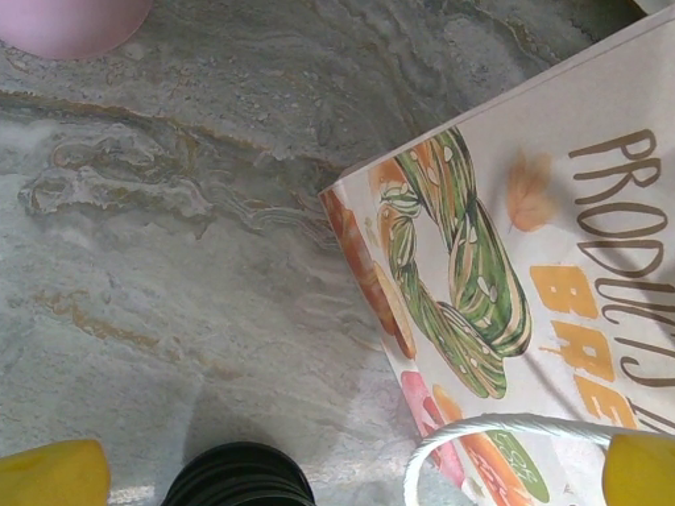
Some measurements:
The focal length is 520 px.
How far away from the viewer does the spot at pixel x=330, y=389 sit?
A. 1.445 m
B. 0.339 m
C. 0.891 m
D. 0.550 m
B
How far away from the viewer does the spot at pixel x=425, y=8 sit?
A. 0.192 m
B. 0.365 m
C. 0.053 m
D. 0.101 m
B
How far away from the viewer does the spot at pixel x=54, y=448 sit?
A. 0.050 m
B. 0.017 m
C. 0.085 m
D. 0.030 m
C
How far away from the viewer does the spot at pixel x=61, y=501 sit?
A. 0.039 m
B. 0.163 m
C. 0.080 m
C
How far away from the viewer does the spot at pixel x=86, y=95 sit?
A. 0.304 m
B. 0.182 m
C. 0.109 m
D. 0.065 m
A
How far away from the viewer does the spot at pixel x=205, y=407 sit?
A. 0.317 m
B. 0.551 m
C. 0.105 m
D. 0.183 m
A
